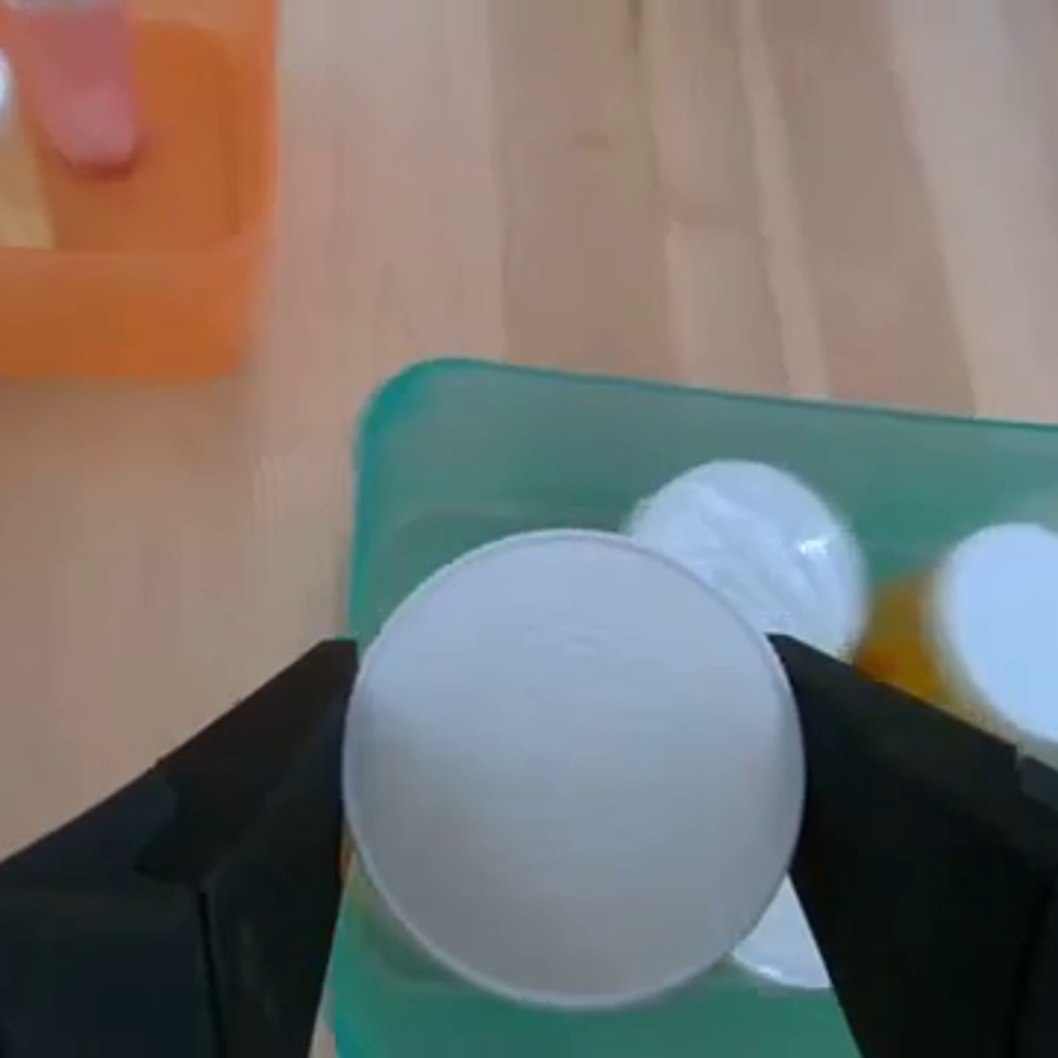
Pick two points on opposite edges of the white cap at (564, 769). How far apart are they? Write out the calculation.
Actual size ≈ 4.4 cm
Edge pixels: (345, 769), (803, 769)
Size in the image = 803 - 345 = 458 px
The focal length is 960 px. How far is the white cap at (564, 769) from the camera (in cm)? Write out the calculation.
Depth = focal length * actual size / size in the image = 960 * 4.4 / 458 = 9.2 cm
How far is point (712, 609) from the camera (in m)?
0.09
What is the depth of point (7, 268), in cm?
18.0
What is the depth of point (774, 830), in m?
0.09
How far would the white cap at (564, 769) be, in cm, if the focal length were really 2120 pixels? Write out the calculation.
Depth = focal length * actual size / size in the image = 2120 * 4.4 / 458 = 20.4 cm
